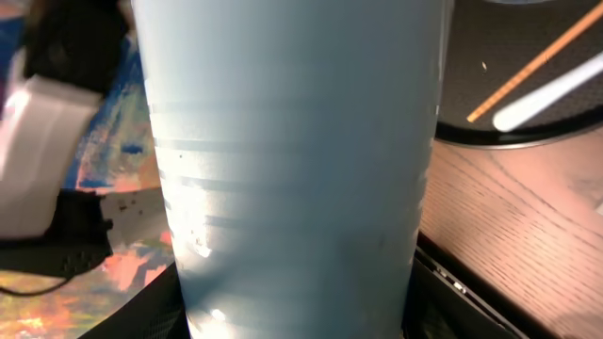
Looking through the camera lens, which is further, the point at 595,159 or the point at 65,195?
the point at 65,195

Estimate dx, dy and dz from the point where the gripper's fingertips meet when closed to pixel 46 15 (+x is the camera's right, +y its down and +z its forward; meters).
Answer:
(-0.172, -0.139, 0.112)

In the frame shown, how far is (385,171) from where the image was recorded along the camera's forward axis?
2.43 inches

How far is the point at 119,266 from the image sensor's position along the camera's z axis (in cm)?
114.1

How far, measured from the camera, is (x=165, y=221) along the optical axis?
1.341ft

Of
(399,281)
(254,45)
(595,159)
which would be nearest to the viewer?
(254,45)

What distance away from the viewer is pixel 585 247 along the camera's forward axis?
27.6cm

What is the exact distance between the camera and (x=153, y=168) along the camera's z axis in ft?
3.329

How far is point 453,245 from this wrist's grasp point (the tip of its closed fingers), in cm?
36.0

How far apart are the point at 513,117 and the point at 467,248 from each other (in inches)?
6.64

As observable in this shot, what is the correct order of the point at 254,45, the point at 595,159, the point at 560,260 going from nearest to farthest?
the point at 254,45
the point at 595,159
the point at 560,260

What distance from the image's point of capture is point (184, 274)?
0.074 meters

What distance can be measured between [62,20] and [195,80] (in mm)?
229

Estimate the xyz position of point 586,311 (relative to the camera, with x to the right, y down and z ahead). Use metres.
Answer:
(0.271, 0.135, 0.287)

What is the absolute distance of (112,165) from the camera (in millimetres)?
929

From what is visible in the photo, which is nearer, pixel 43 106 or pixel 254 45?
pixel 254 45

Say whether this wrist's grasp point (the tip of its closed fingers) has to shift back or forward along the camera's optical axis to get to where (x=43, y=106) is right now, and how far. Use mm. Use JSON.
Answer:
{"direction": "forward", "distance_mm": 135}

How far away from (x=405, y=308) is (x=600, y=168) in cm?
28.4

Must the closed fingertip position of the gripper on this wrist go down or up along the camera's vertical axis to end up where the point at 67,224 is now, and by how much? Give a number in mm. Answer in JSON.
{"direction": "down", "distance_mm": 28}

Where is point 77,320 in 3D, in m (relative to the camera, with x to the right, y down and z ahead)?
(-0.816, 0.564, 1.118)

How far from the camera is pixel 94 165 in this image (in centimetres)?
89.8

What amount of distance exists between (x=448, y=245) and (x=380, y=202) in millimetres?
387

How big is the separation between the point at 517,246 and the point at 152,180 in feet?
3.336

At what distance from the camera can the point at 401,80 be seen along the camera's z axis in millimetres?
58

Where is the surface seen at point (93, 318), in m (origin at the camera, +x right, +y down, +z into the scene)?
(-0.782, 0.576, 1.155)

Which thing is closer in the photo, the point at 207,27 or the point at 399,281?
the point at 207,27

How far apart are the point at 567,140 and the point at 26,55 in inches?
17.20
